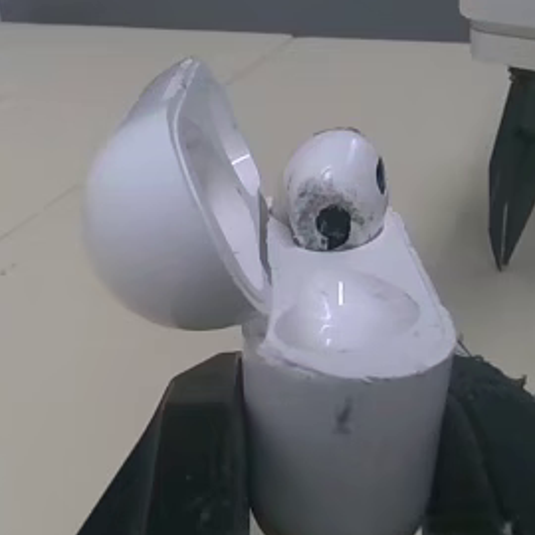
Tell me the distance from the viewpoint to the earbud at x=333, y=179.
Looks like 0.079 m.

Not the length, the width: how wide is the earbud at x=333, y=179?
About 0.011 m across.

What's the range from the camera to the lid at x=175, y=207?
It's about 0.069 m away.

